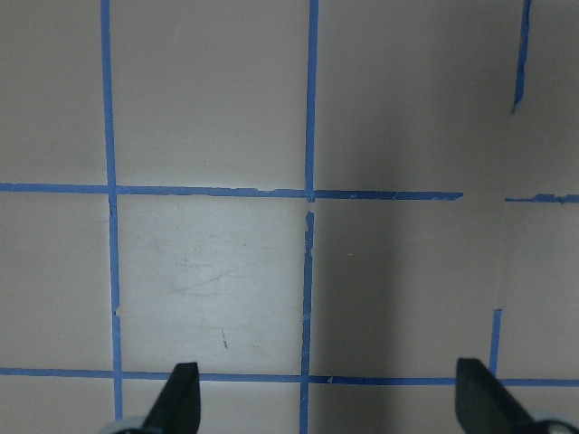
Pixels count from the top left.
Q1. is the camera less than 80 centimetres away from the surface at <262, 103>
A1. Yes

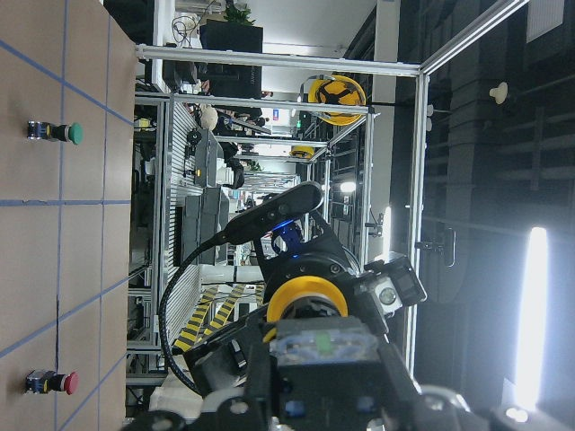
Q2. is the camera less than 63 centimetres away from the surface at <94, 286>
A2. No

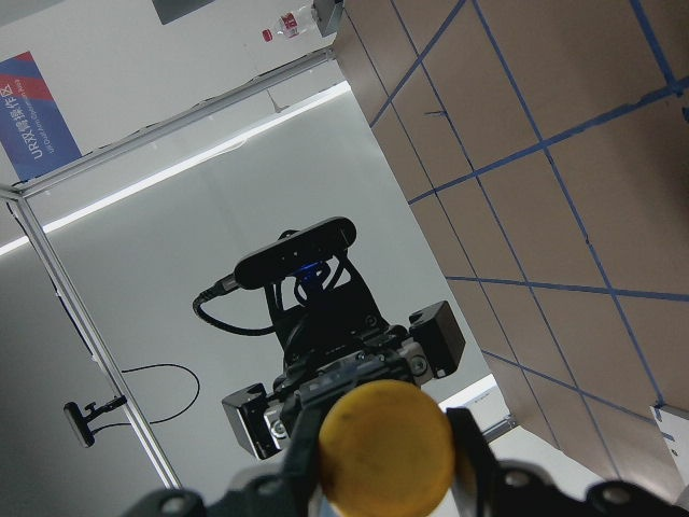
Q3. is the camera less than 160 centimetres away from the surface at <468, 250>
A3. Yes

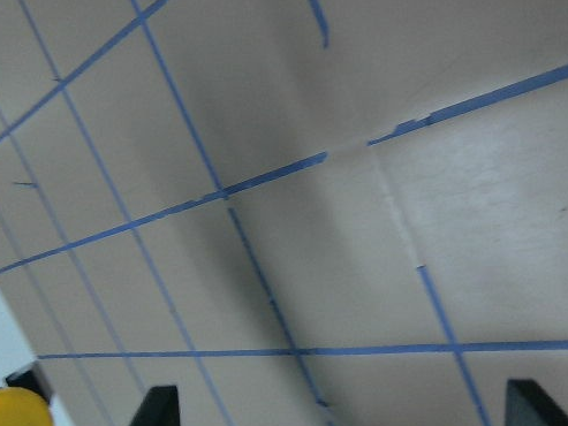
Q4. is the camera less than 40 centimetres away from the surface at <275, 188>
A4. No

